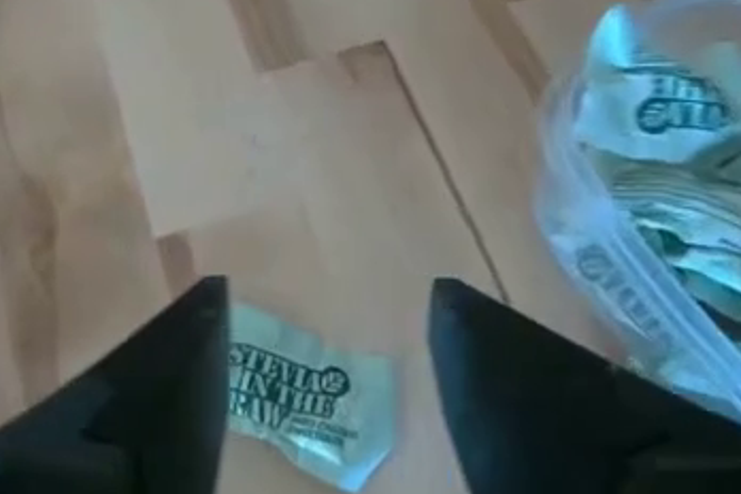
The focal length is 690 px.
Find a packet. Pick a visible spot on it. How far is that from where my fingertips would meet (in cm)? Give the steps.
Where the fingertips would meet: pixel (334, 308), depth: about 11.0 cm
Packet: pixel (309, 392), depth: about 17.7 cm
Forward = object depth - fingertip depth = 17.7 - 11.0 = 6.7 cm
Right of the fingertips: about 0.0 cm
Down from the fingertips: about 3.4 cm
Total distance = sqrt(forward^2 + right^2 + down^2) = sqrt(6.7^2 + 0.0^2 + 3.4^2) = 7.5 cm
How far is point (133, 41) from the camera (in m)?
0.228
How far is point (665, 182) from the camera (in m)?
0.160
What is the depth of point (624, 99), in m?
0.157
